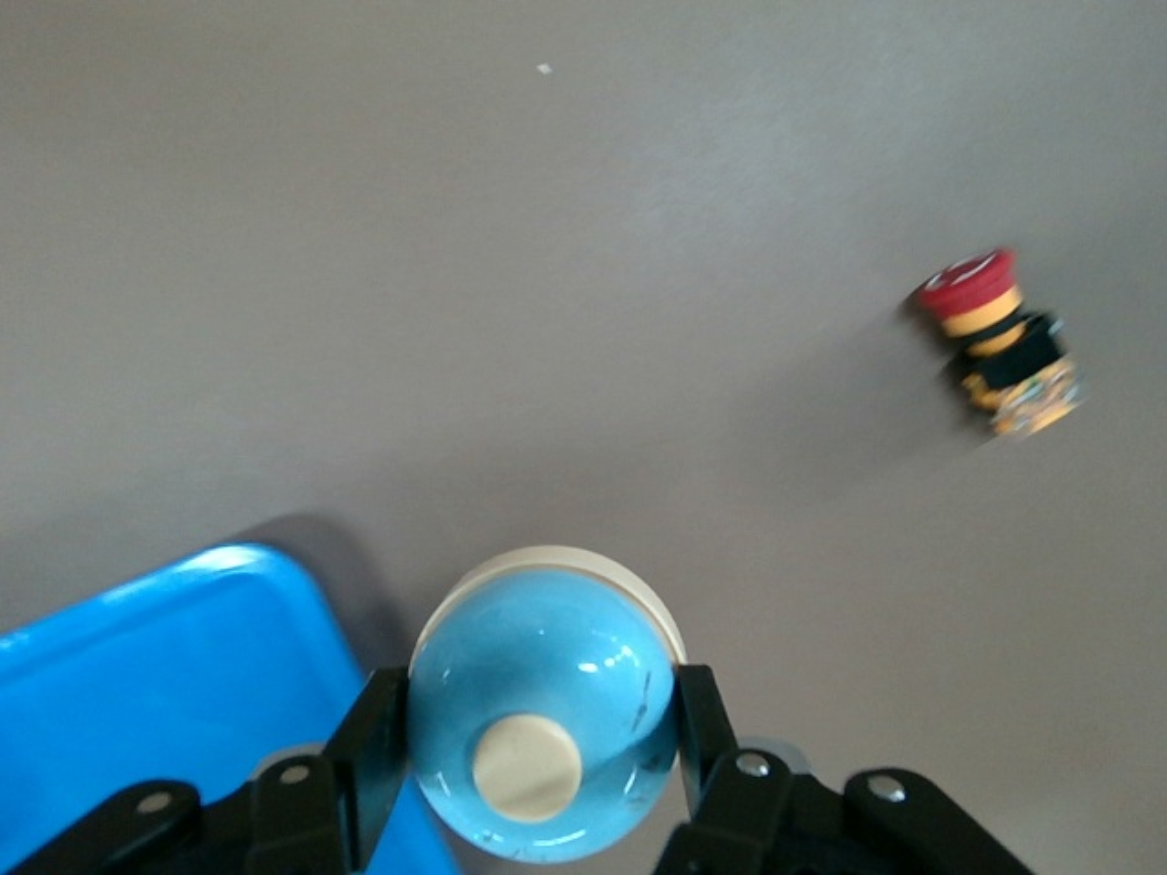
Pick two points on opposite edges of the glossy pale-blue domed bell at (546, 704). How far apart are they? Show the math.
Physical size: about 5.2 cm
Edges: (410, 694), (674, 714)
Size in pixels = sqrt((674 - 410)^2 + (714 - 694)^2) = 265 px
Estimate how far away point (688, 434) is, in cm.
33.2
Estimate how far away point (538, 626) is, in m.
0.134
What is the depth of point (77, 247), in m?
0.319
